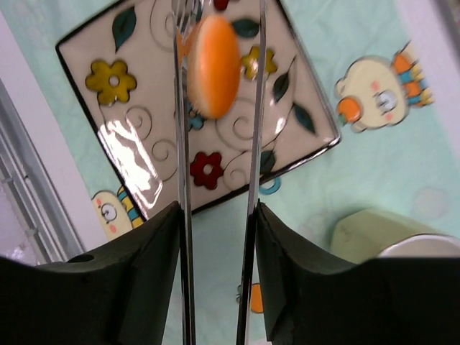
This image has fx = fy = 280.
What are the camera-frame x, y, z coordinates of the bread, in millimetres? The axes are x forward, y right, z up. -> [223, -13, 89]
